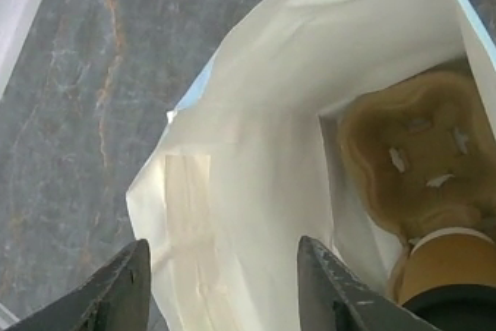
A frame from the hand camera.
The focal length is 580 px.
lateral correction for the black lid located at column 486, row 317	right 13.1 cm
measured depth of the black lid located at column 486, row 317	28.8 cm
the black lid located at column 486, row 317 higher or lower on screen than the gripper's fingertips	lower
